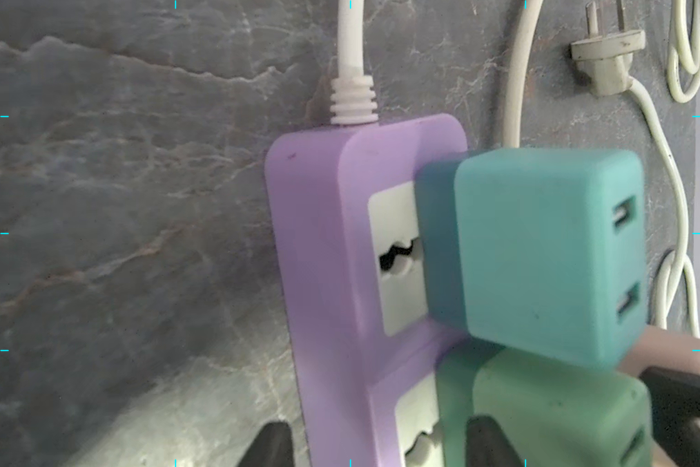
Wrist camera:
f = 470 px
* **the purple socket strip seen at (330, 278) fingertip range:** 4 cm.
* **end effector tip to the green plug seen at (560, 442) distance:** 4 cm.
